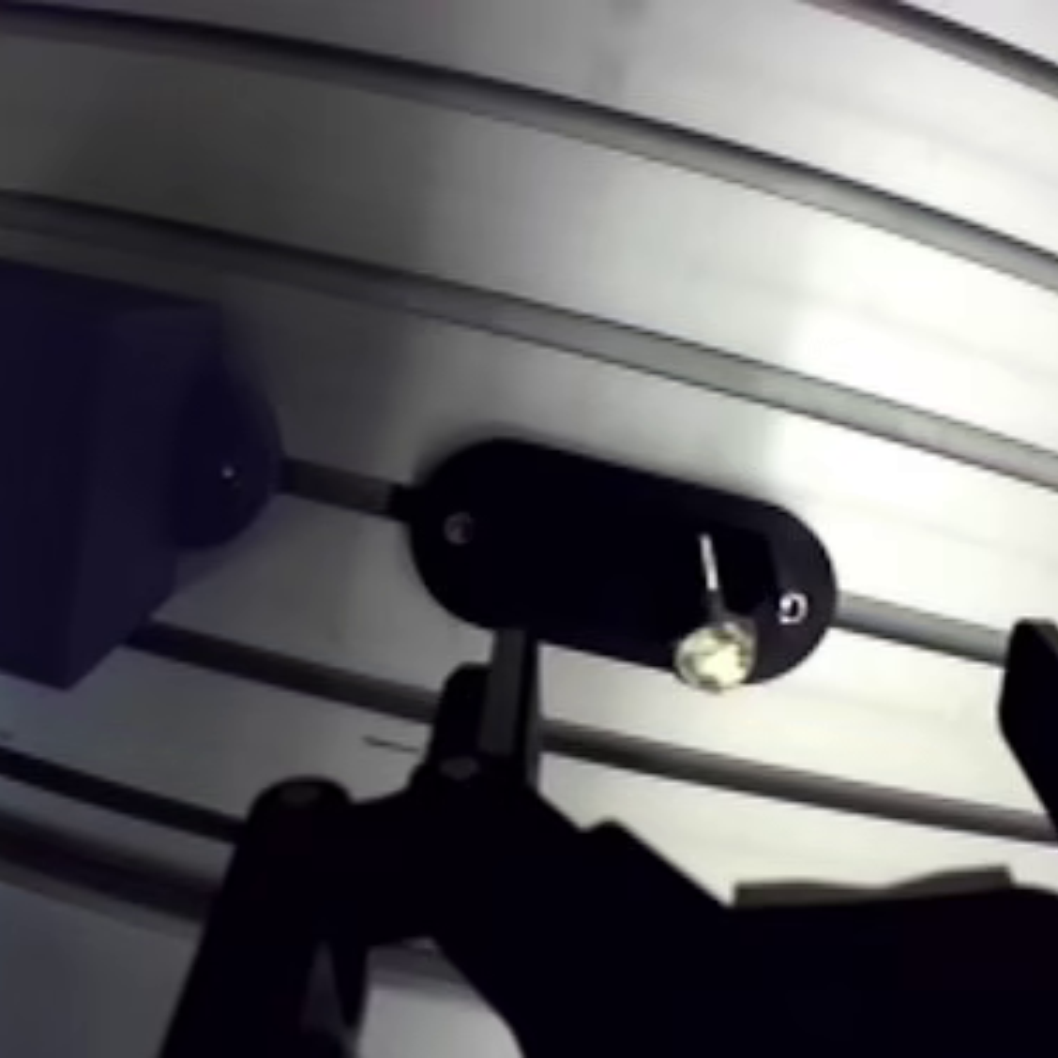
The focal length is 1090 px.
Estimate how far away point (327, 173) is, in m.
0.240
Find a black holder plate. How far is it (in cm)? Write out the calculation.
Pixel: (552, 530)
Endpoints: (409, 512), (831, 613)
Size in pixels = √((831 − 409)² + (613 − 512)²) = 434 px
Physical size ≈ 10.4 cm
Depth = focal length × physical size ÷ size in pixels = 1090 × 10.4 ÷ 434 = 26.1 cm
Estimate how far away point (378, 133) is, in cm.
23.8
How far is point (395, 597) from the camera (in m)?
0.263
